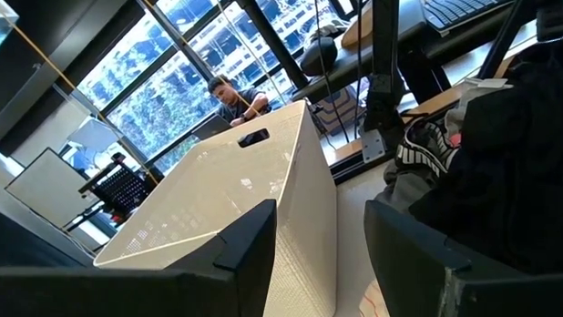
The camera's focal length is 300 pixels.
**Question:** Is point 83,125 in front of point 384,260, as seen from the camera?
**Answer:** no

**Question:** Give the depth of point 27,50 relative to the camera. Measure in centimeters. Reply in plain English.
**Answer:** Approximately 323cm.

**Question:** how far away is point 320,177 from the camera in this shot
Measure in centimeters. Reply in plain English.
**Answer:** Its depth is about 53cm.

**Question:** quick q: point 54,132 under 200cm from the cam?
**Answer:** no

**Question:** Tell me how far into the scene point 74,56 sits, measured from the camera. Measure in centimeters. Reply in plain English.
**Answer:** Close to 321cm.

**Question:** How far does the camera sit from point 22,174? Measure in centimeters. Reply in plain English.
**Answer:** Somewhere near 353cm.

